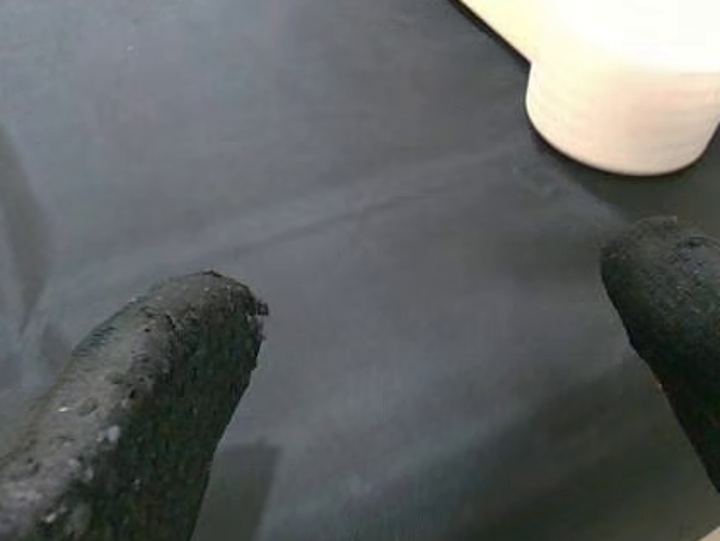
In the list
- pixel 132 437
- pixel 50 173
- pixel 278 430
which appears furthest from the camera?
pixel 50 173

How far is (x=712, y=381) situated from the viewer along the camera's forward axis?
0.250 feet

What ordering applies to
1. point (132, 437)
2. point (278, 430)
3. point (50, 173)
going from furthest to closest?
point (50, 173)
point (278, 430)
point (132, 437)

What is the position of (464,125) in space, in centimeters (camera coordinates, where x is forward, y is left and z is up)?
(20.6, -3.2, 4.4)

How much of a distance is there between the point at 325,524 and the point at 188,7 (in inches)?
7.35

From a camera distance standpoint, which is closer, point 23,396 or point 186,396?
point 186,396

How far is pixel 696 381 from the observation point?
0.261 ft

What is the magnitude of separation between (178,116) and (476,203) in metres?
0.090

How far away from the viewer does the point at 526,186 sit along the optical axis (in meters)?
0.189

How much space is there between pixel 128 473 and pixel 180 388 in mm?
13

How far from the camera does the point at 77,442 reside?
65mm

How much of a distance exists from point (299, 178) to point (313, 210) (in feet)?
0.042

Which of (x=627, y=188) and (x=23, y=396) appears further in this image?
(x=627, y=188)

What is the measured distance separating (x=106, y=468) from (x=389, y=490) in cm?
8.1

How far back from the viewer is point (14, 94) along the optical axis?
21.0 centimetres

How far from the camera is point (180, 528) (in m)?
0.078

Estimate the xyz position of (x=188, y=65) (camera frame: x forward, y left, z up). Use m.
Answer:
(0.221, 0.054, 0.065)

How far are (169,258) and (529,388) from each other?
88mm

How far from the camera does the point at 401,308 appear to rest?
0.530 ft

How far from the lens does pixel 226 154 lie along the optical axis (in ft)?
0.637

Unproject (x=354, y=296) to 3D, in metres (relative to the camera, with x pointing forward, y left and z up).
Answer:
(0.163, 0.001, -0.006)

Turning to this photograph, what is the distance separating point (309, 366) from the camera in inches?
5.96

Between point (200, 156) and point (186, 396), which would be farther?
point (200, 156)
